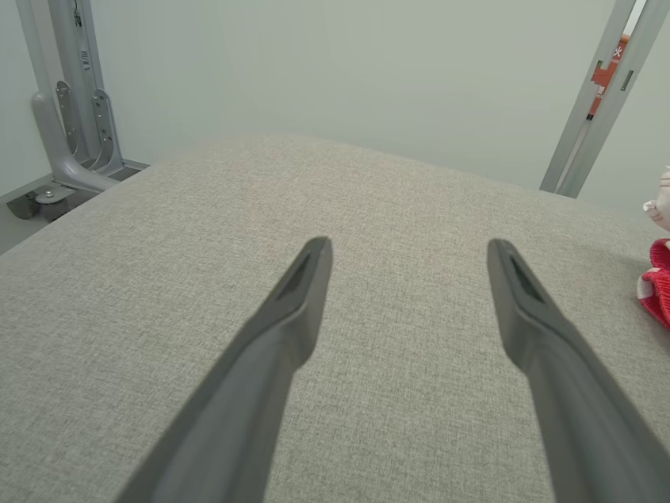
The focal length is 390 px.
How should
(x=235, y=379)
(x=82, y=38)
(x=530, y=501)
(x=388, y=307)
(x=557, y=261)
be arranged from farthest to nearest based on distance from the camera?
(x=82, y=38) → (x=557, y=261) → (x=388, y=307) → (x=530, y=501) → (x=235, y=379)

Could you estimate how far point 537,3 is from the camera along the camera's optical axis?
1.847 feet

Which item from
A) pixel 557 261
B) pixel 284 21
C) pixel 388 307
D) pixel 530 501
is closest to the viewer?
pixel 530 501

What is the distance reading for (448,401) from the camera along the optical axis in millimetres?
212

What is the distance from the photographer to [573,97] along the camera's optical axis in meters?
0.622

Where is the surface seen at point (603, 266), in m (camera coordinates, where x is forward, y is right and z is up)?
(0.314, 0.240, -0.014)

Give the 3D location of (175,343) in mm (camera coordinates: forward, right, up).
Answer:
(239, -90, -53)

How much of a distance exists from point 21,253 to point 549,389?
0.364 metres

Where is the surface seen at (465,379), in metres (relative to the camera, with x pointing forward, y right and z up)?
(0.223, 0.077, -0.076)

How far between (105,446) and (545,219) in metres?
0.391

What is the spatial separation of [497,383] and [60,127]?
3.288 ft

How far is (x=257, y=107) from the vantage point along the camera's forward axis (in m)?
0.831

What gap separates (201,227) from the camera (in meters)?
0.327

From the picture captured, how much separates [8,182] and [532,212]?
960mm

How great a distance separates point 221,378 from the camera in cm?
7.2

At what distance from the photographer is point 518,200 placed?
40.9 centimetres

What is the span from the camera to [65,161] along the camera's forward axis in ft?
2.967

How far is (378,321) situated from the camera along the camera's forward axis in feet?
0.830

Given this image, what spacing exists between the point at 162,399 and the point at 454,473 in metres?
0.152

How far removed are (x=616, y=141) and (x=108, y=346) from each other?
80.1cm

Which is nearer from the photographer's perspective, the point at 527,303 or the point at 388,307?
the point at 527,303

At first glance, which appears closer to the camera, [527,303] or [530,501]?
[527,303]
